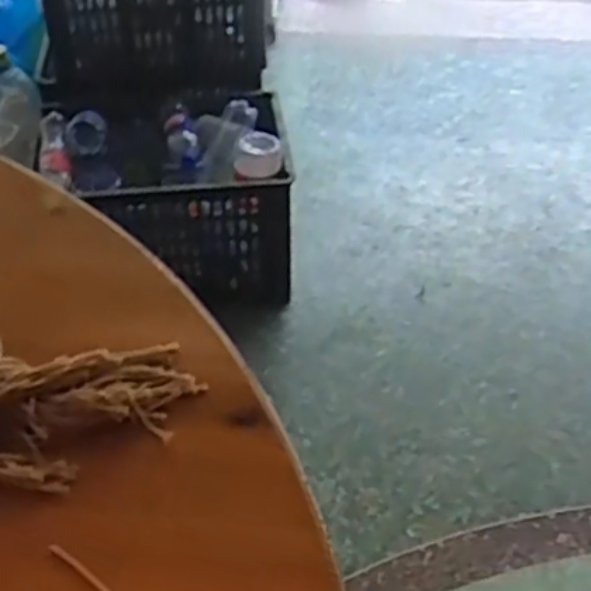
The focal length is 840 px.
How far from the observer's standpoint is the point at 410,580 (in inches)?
49.65

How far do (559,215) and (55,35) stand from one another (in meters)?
1.172

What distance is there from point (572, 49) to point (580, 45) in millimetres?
42

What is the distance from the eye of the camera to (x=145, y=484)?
454mm

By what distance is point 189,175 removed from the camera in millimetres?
1537

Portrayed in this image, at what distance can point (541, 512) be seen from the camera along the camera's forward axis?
1.366 m

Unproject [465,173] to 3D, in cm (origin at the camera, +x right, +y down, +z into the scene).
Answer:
(41.8, -29.5, 216.5)

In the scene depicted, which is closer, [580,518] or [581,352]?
[580,518]

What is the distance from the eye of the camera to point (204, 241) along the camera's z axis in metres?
1.625

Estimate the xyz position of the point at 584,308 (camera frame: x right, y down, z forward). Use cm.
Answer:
(59.2, 3.2, 177.2)

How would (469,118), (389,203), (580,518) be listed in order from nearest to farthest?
1. (580,518)
2. (389,203)
3. (469,118)

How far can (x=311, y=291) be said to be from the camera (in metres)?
1.894

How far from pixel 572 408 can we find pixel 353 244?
592 millimetres

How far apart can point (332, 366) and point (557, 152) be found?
105.3 cm

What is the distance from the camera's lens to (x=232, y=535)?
16.91 inches

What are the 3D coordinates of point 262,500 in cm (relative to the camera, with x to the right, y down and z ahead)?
(-1.8, 11.1, 44.6)

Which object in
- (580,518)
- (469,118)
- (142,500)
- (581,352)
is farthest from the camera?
(469,118)

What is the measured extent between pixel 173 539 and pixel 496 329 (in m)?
1.385

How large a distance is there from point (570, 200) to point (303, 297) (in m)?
0.707

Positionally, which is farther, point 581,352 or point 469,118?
point 469,118

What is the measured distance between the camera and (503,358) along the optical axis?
1.656 metres

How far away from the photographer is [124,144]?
1554mm

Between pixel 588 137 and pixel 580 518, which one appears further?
pixel 588 137
